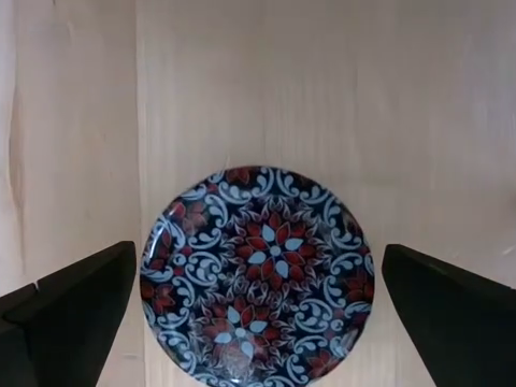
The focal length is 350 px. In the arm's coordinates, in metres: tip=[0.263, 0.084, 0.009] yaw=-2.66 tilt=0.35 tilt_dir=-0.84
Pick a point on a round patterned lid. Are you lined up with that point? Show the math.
Round patterned lid: at (257, 263)
Going straight down, the gripper lands at: (257, 258)
Offset right in the image: about 0.000 m
Offset up in the image: about 0.001 m
Image right, in the arm's axes = (cos(yaw), sin(yaw)) = (cos(-2.66), sin(-2.66)) = (-0.886, -0.463)
Image up, in the arm's axes = (-sin(yaw), cos(yaw)) = (0.463, -0.886)
Move = offset right * image right + offset up * image up = 0.000 * (-0.886, -0.463) + 0.001 * (0.463, -0.886) = (0.000, -0.001) m
New position = tip + move = (0.263, 0.084) + (0.000, -0.001) = (0.263, 0.083) m
Distance to move = sqrt(0.000^2 + (-0.001)^2) = 0.001 m
Lined up (within 0.02 m)? 0.001 < 0.02, so yes
